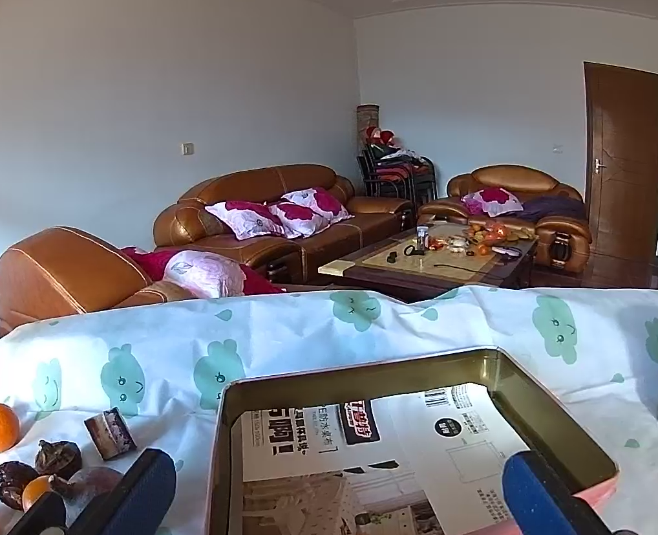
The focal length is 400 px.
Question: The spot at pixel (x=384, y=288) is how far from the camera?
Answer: 1592 millimetres

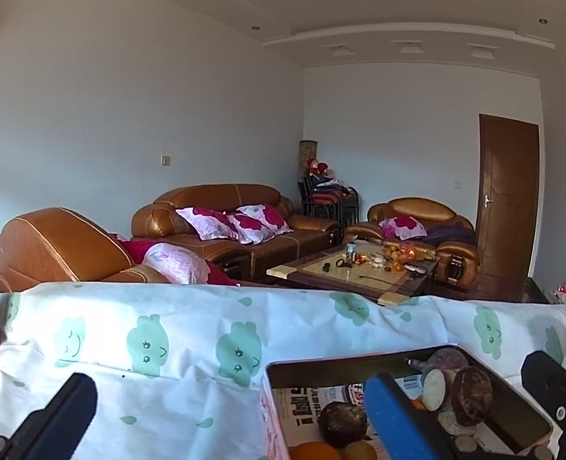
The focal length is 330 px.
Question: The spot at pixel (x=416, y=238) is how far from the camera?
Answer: 3319 millimetres

